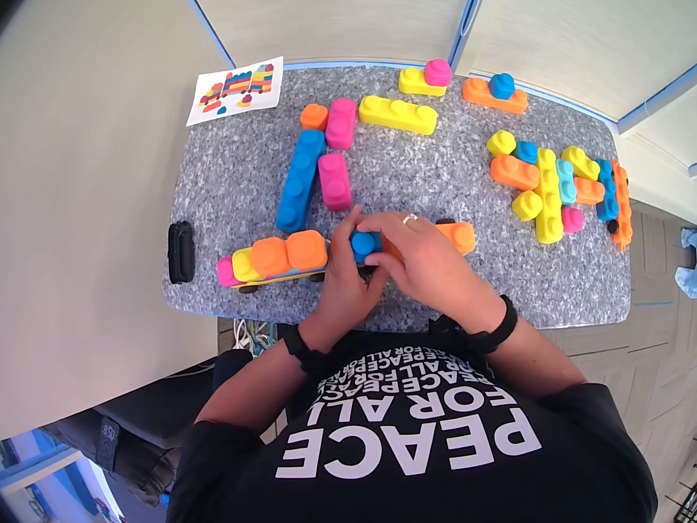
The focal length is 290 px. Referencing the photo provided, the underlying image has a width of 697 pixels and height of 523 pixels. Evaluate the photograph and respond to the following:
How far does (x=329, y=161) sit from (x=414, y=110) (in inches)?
6.66

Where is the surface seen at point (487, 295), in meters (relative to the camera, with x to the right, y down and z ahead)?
(0.157, 0.039, 0.297)

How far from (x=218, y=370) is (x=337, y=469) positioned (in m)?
0.33

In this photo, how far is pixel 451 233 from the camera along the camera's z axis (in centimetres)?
37.6

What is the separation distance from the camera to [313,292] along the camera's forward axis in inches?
17.95

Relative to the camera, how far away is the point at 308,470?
188 mm

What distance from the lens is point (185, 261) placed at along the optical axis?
0.47m

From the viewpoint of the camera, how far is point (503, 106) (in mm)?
446

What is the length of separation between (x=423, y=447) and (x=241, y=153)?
534mm

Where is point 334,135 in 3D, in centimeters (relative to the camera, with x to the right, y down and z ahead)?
(-2.5, -20.7, 44.1)

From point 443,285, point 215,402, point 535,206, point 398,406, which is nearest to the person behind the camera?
point 398,406

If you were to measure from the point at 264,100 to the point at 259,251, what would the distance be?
0.35 metres

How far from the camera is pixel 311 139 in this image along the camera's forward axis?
42.9 cm

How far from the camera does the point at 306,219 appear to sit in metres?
0.47

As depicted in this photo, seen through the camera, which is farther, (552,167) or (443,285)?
(552,167)

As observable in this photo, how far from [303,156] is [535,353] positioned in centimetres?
44.1

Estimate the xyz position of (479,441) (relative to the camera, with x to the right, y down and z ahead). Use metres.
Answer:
(0.109, 0.156, 0.192)

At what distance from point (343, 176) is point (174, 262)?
1.127 feet

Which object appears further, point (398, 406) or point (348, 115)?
point (348, 115)

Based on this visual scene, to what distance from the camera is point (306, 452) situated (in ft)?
0.68

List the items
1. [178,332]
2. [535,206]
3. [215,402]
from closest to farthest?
[215,402] → [535,206] → [178,332]

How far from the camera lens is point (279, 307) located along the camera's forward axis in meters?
0.46

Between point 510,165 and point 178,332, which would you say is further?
point 178,332
